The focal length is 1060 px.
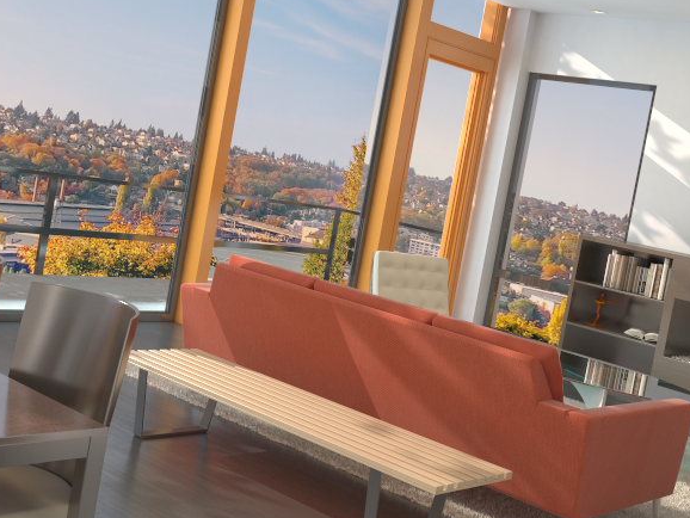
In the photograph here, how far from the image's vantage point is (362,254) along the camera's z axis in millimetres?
9522

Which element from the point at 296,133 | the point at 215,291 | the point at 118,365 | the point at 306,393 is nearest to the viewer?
the point at 118,365

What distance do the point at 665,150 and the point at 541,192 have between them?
1.37 metres

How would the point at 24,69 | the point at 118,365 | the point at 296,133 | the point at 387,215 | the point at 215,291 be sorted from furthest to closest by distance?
the point at 387,215 > the point at 296,133 > the point at 24,69 > the point at 215,291 > the point at 118,365

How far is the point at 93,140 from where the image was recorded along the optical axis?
24.3 feet

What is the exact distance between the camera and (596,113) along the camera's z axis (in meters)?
9.65

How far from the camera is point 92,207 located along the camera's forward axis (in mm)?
7490

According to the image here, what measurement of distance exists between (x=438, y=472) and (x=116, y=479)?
4.48ft

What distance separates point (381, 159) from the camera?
942 cm

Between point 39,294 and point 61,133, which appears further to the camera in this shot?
point 61,133

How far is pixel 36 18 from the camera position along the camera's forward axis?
6920 mm

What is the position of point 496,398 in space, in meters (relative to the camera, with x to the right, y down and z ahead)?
(0.63, 0.58, 4.41)

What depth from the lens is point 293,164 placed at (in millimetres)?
8744

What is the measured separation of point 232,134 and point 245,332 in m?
2.81

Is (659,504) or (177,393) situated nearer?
(659,504)

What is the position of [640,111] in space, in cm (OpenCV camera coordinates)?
(267, -133, 935)

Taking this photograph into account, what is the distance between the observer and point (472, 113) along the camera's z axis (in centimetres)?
1013

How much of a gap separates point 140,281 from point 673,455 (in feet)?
14.4

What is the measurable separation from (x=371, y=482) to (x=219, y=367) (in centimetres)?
139

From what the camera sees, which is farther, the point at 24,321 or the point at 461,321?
the point at 461,321

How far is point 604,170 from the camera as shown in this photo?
9570 millimetres

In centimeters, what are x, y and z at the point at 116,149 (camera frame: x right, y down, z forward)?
(-158, -76, 753)

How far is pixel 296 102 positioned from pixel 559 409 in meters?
4.99
